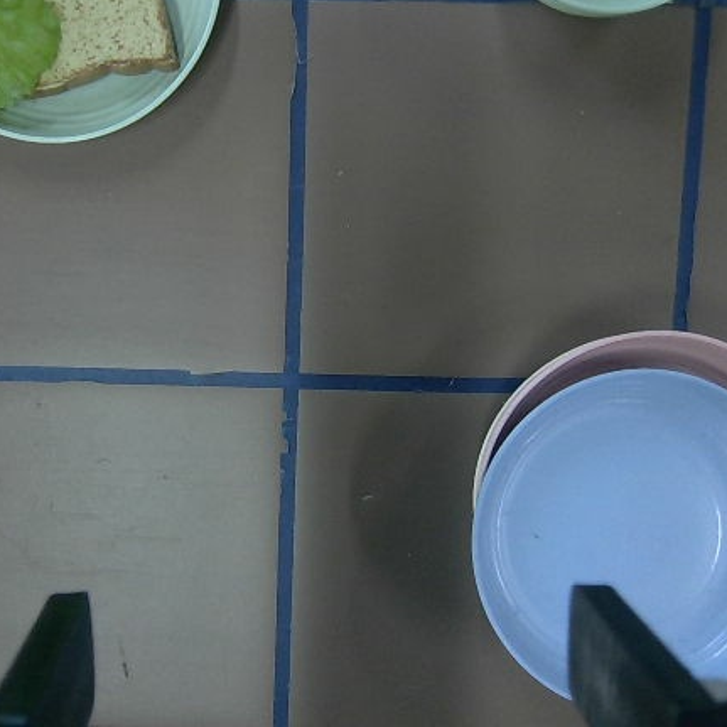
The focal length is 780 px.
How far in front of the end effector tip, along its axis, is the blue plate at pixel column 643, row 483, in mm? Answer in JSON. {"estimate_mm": 329}
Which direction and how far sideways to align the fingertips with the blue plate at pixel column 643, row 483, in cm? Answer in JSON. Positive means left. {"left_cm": -22.5}
